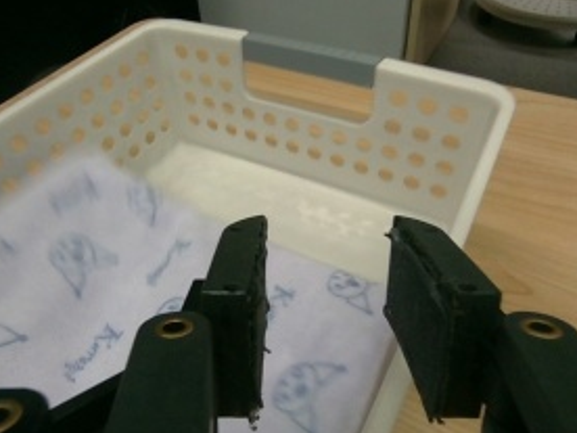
Which lies at a shorter distance from the camera: the surface at (471, 63) or the basket wall at (433, 111)?
The basket wall at (433, 111).
Tell me: the surface at (107, 283) or the surface at (241, 21), which is nearer the camera?
The surface at (107, 283).
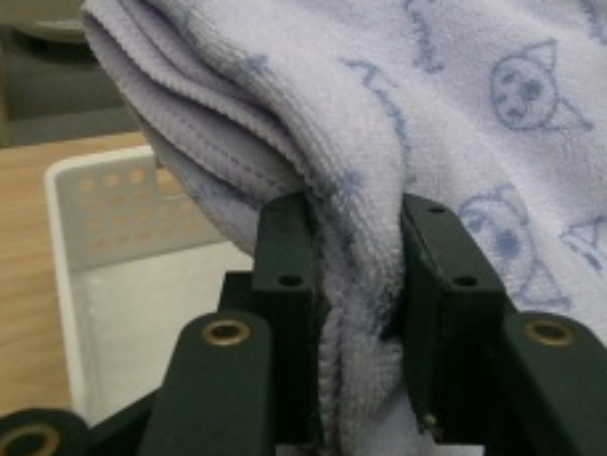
Which lies at a shorter distance from the camera: the printed towel at (528, 115) or the basket at (115, 239)?
The printed towel.
Tell me: the surface at (133, 277) or the surface at (547, 422), which is nearer the camera?
The surface at (547, 422).
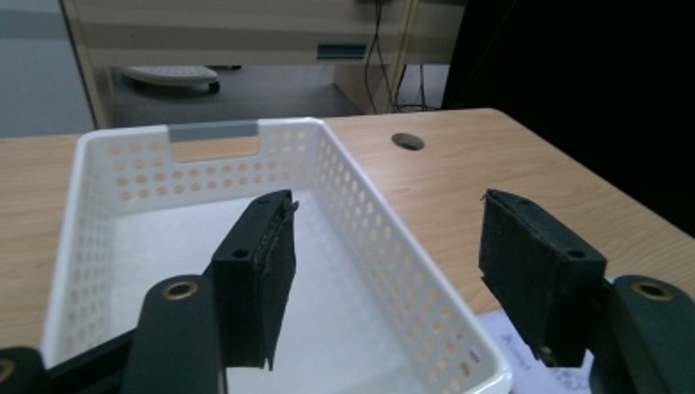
Which lies at a shorter distance from the camera: the surface at (440, 27) or the basket at (374, 217)?
The basket at (374, 217).
Tell me: the surface at (199, 0) or the surface at (474, 201), which is nearer the camera?
The surface at (474, 201).
